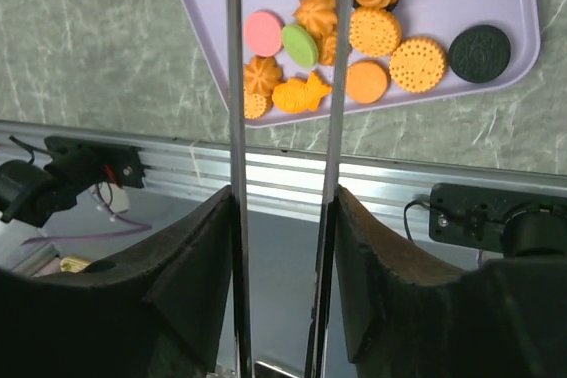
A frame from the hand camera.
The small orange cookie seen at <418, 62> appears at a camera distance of 335 mm.
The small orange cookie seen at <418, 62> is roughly 48 mm across.
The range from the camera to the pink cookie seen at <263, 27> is 385 mm.
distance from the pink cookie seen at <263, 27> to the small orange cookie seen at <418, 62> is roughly 152 mm
